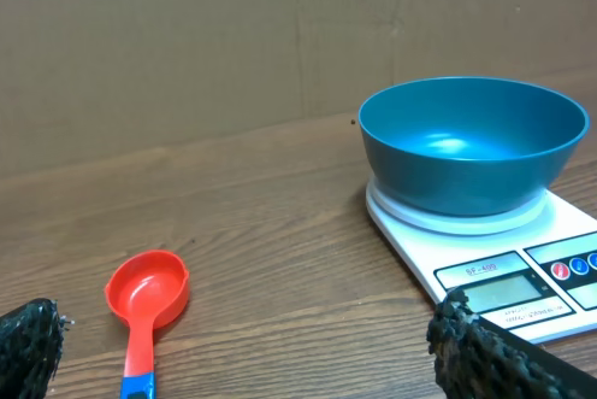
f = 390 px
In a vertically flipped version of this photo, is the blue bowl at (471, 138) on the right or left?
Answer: right
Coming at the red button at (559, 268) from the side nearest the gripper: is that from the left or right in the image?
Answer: left
